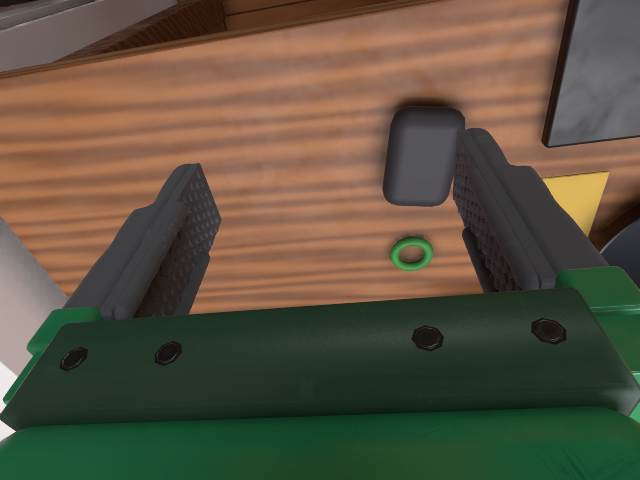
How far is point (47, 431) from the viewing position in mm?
59

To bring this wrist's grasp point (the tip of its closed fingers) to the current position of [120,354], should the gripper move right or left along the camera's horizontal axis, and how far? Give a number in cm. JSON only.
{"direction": "left", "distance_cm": 3.8}

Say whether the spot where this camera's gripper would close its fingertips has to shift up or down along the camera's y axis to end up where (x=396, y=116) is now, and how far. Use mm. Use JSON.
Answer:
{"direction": "up", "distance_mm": 74}

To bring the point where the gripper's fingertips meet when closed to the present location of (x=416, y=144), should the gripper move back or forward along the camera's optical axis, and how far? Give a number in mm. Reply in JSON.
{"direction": "forward", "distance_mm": 157}

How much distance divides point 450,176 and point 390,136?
62 millimetres

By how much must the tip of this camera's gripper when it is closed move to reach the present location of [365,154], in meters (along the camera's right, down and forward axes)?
(0.038, -0.053, 0.197)

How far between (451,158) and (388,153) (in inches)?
2.01

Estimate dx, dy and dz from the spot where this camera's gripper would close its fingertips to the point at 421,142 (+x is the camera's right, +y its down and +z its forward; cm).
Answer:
(7.7, -5.3, 15.6)

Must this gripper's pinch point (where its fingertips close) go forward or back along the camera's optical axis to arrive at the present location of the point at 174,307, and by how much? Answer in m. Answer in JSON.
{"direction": "back", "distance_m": 0.033}

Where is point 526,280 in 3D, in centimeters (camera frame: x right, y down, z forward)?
(4.3, 0.8, 8.1)

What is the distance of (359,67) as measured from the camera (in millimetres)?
303

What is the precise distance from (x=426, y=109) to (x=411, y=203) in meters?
0.081

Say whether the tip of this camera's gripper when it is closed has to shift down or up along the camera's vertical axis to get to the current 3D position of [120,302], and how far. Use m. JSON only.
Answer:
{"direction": "down", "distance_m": 0.039}

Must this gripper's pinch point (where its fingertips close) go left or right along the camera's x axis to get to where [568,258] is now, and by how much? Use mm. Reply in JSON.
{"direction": "right", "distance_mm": 49}

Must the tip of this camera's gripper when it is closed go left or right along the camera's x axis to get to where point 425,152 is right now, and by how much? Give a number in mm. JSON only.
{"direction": "right", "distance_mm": 82}

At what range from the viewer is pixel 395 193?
34.0cm

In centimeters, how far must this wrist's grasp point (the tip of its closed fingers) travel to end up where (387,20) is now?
19.3

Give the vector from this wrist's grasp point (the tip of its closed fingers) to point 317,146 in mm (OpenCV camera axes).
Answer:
(-5, -60, 195)

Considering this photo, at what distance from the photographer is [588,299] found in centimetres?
7.1

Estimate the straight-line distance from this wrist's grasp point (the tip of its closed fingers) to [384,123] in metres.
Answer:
0.201
